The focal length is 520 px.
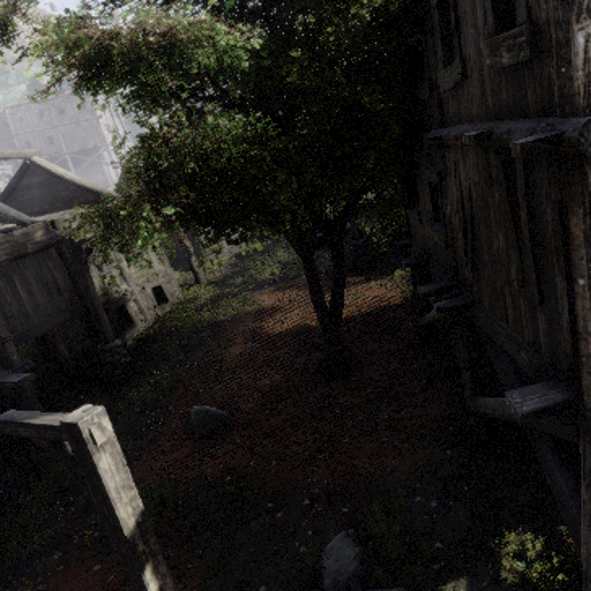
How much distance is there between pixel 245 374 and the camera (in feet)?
52.7

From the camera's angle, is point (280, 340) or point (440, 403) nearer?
point (440, 403)

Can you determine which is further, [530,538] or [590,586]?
[530,538]

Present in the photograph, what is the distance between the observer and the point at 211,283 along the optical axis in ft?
84.7

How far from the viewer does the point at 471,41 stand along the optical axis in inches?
250

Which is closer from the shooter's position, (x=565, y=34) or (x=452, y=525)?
(x=565, y=34)

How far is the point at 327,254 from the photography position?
25.6 meters

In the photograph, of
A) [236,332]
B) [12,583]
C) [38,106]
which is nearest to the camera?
[12,583]

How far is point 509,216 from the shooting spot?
5954 mm

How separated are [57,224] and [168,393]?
7.66m

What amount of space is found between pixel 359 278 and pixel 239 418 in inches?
370

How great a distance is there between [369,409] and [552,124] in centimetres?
894

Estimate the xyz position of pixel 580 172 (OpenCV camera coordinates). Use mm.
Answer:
(2522, -1086, 4289)

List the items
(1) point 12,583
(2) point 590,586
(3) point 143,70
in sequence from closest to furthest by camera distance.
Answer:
1. (2) point 590,586
2. (3) point 143,70
3. (1) point 12,583

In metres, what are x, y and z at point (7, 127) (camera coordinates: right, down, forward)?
(-31.13, -18.55, 61.43)

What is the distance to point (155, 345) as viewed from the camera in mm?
20213

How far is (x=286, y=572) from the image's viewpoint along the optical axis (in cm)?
883

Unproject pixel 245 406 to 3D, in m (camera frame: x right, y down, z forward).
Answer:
(-1.25, 2.99, 14.34)

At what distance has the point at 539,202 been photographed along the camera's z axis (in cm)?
516

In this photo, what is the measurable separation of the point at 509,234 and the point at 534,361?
1.60 metres

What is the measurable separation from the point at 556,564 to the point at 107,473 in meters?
6.09

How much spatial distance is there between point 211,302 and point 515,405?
18.7 m

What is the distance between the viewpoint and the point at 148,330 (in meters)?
21.2
